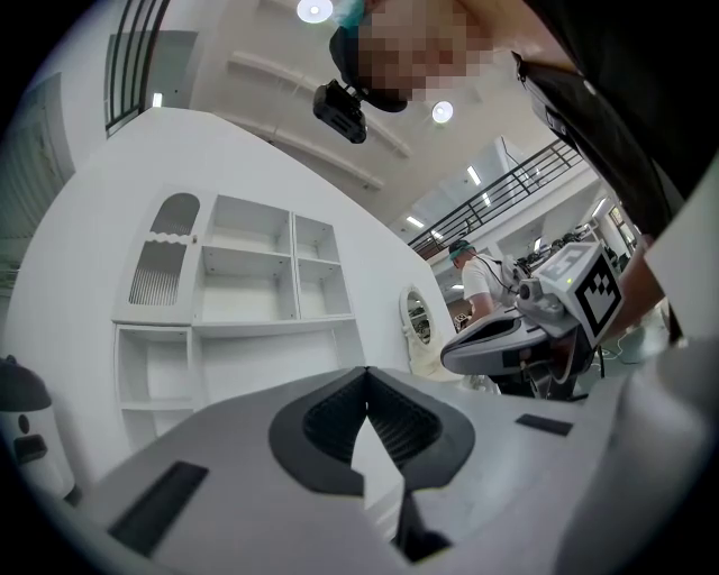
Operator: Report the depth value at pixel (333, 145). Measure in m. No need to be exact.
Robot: The camera is 3.96 meters from pixel (333, 145).
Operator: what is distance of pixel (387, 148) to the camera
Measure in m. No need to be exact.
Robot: Its depth is about 4.32 meters.
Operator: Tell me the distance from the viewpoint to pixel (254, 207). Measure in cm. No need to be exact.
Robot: Depth: 77 centimeters.
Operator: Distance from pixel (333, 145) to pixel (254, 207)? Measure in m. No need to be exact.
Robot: I get 4.84 meters.
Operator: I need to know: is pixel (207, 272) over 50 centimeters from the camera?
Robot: Yes
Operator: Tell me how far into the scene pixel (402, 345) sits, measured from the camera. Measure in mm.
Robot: Around 1397 millimeters.
